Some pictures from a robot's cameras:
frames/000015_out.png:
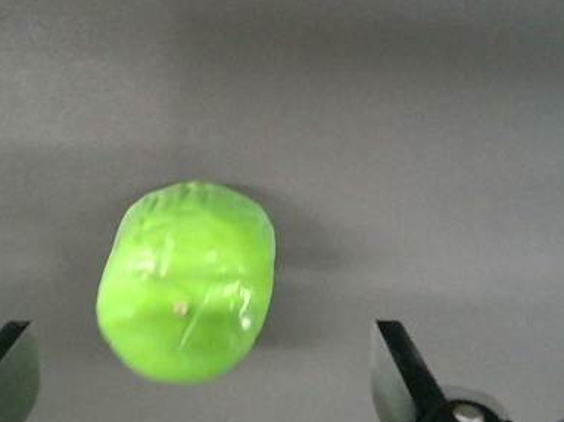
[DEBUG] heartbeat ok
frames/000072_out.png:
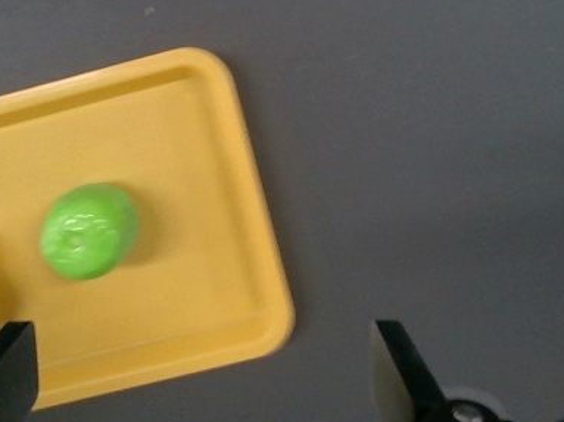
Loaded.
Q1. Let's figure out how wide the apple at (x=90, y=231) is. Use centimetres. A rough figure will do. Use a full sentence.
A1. The span of the apple at (x=90, y=231) from edge to edge is 8 centimetres.

